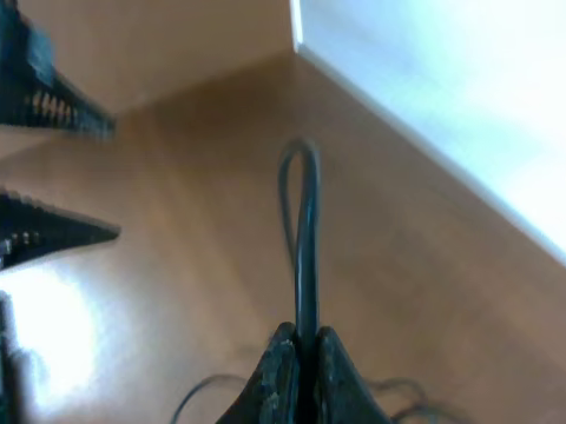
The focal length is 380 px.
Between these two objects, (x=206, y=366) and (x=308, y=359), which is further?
(x=206, y=366)

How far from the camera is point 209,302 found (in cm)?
56.6

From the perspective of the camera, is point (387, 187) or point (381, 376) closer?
point (381, 376)

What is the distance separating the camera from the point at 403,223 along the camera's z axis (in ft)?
2.00

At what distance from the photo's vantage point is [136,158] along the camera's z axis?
793 millimetres

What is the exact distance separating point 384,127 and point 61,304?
0.64 meters

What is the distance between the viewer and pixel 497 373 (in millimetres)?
450

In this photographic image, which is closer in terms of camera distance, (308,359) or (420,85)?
(308,359)

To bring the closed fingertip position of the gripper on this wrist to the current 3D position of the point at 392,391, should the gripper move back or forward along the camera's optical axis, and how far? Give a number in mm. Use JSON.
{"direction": "forward", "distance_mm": 361}

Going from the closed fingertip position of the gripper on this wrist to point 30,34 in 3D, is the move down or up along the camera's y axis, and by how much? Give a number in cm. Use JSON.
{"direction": "up", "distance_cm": 12.0}

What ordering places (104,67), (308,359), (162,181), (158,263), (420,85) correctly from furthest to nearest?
(104,67) → (162,181) → (420,85) → (158,263) → (308,359)

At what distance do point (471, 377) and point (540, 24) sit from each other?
0.43 m

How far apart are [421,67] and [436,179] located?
195mm

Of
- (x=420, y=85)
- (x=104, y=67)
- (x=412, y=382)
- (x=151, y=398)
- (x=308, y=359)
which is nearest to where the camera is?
(x=308, y=359)

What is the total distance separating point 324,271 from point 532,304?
290 millimetres

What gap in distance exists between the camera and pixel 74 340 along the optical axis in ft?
1.82

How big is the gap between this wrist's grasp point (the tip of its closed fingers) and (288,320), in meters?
0.45

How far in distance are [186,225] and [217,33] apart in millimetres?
488

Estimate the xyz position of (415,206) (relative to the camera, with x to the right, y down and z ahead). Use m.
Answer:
(0.223, -0.009, 0.627)

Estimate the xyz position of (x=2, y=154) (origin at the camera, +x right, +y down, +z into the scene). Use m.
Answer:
(-0.585, -0.120, 0.842)

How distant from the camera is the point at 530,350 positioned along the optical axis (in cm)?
46.1

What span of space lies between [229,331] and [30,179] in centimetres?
54.5

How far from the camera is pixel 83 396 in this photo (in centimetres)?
50.5

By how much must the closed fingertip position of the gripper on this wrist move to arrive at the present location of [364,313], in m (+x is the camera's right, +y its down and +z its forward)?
(0.107, 0.107, 0.428)

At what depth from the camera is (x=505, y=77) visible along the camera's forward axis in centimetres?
50.0

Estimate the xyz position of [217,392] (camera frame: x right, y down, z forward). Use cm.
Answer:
(-8.1, 22.6, 48.4)

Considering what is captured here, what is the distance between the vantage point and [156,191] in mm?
724
